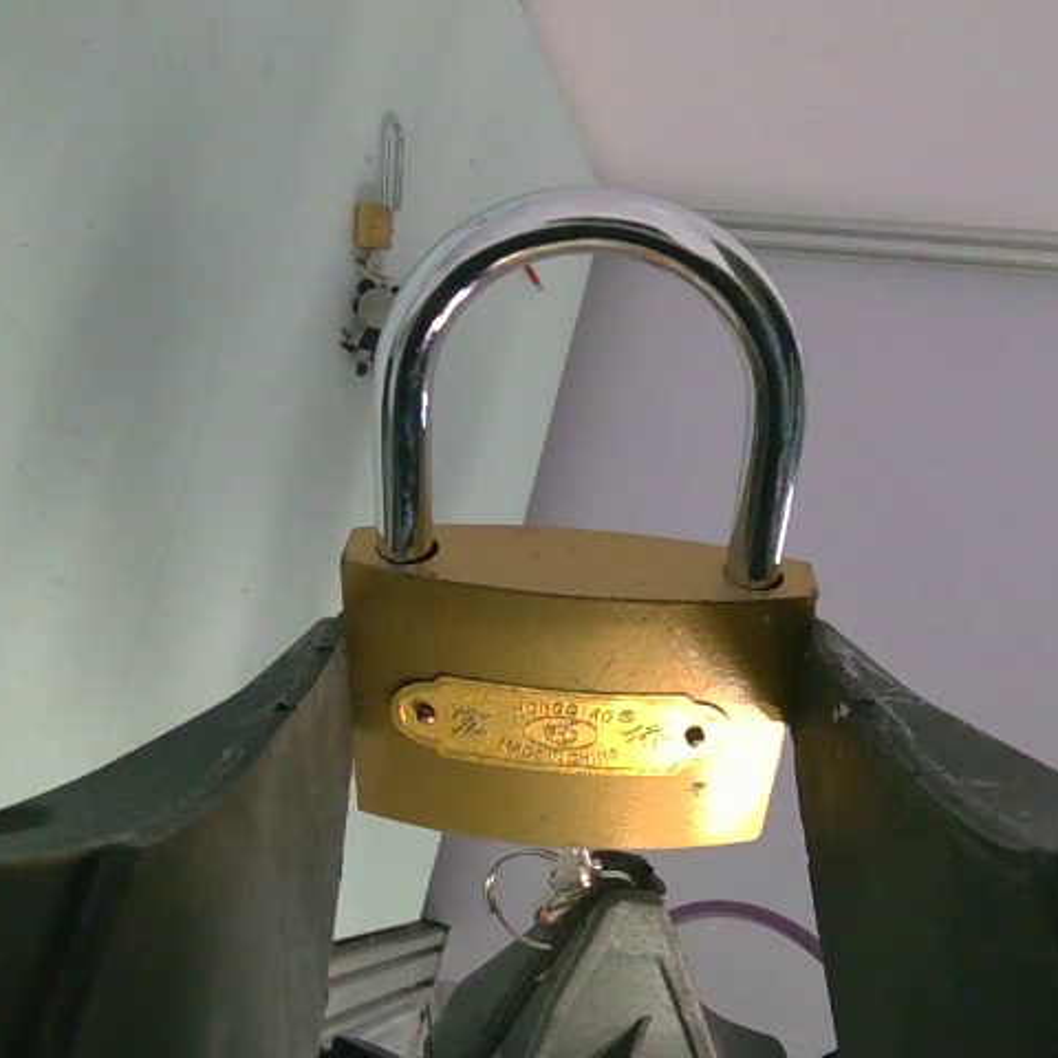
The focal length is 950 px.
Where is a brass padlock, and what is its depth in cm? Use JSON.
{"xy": [576, 660], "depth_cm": 13.2}
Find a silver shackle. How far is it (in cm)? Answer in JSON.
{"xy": [576, 219], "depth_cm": 11.1}
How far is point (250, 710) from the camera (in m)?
0.10
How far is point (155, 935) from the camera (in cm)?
6.8
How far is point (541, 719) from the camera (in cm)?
13.5
